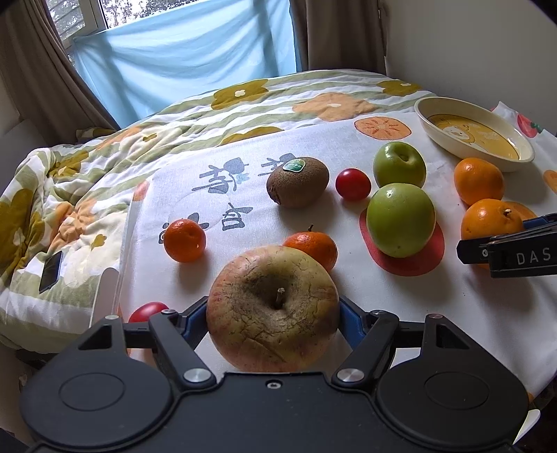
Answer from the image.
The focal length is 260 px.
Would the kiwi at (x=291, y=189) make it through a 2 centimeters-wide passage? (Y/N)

N

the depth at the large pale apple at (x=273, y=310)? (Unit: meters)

0.114

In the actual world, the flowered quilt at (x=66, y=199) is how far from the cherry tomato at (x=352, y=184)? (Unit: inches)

38.0

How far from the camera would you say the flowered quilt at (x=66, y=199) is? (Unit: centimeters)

71.3

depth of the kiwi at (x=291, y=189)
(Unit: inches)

8.5

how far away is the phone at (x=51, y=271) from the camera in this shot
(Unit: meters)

0.508

